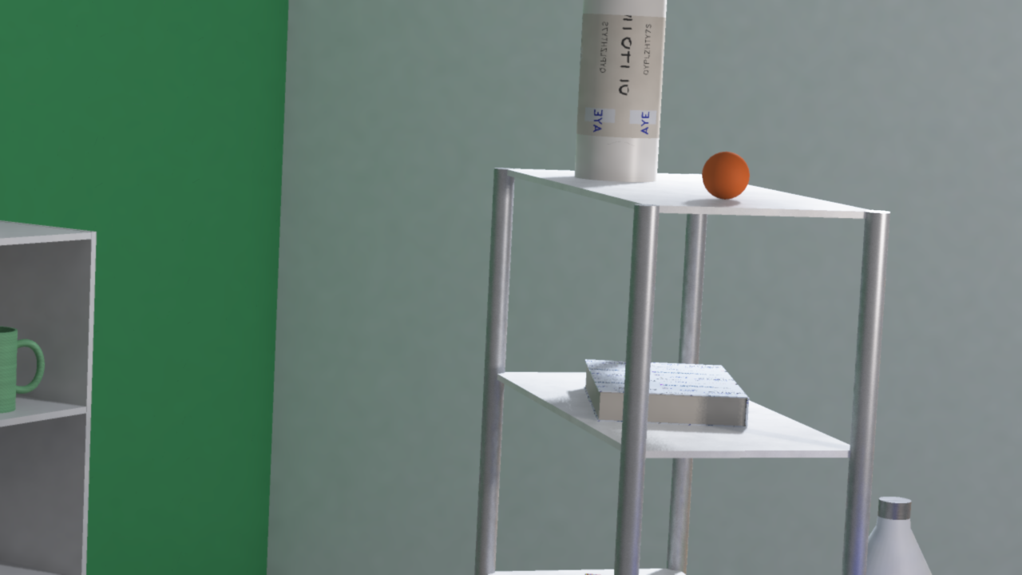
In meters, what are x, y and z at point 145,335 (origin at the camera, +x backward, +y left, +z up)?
(-5.377, 0.837, -0.109)

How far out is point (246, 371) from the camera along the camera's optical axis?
570.3 centimetres

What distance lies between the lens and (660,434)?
6.408 ft

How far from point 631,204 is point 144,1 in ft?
11.636

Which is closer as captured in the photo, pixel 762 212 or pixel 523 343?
pixel 762 212

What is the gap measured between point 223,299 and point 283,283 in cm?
21.2

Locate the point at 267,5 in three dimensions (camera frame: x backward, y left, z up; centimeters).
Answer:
(-563.0, 58.5, 67.5)

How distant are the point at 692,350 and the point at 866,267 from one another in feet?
1.398

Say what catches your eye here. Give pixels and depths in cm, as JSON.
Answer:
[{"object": "ball", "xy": [725, 175], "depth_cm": 193.9}]

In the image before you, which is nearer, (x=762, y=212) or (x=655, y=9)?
(x=762, y=212)

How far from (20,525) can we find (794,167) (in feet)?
7.583

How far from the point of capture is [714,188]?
1.946 meters

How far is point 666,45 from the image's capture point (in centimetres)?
514.9

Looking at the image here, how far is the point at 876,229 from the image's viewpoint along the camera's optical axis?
74.68 inches

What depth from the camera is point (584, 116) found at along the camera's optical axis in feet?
7.024

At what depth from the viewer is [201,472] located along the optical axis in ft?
18.364

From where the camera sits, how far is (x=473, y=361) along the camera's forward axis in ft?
17.969
